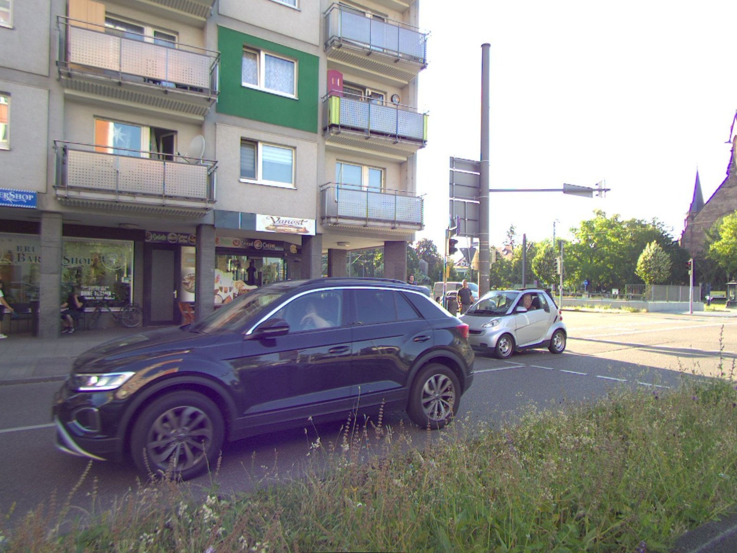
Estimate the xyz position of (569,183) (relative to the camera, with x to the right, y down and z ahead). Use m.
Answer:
(9.81, -4.36, 22.42)

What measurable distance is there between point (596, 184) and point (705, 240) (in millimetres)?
73944

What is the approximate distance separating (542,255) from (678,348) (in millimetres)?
56789

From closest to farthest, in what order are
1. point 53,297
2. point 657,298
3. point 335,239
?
1. point 53,297
2. point 335,239
3. point 657,298

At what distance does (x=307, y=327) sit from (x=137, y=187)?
9.45 m

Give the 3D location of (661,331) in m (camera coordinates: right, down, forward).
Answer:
(10.03, 1.81, 15.75)

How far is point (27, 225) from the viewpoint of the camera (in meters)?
13.0

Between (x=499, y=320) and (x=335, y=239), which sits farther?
(x=335, y=239)

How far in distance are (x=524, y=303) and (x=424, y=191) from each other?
587 cm

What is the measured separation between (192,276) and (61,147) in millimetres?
4626

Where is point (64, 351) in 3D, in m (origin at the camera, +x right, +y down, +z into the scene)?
(-6.20, 1.46, 9.09)

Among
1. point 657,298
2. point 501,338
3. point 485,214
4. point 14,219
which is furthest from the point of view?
point 657,298

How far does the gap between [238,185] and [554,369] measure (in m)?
10.0

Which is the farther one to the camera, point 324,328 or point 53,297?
point 53,297

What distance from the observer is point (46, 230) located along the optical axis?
11.2 meters

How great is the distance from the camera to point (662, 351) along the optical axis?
35.2 feet

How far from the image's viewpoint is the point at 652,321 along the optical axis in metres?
19.3

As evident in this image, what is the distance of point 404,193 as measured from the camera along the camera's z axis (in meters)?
15.9

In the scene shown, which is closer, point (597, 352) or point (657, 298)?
point (597, 352)

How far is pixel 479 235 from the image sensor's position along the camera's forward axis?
19.4m

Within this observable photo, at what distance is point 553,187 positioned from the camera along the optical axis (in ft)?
71.0

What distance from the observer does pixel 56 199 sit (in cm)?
1115

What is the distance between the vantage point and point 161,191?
11.6 m
